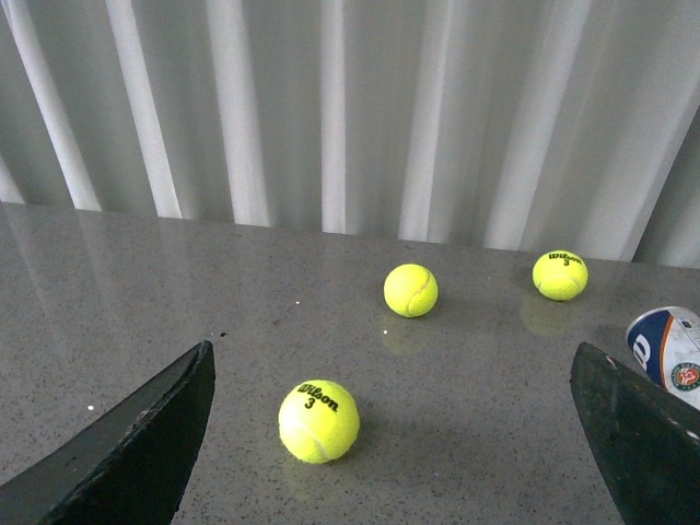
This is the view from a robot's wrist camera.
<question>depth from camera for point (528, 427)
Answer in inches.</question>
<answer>Approximately 16.3 in</answer>
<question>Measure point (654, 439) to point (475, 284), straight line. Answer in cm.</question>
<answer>Approximately 56.7 cm</answer>
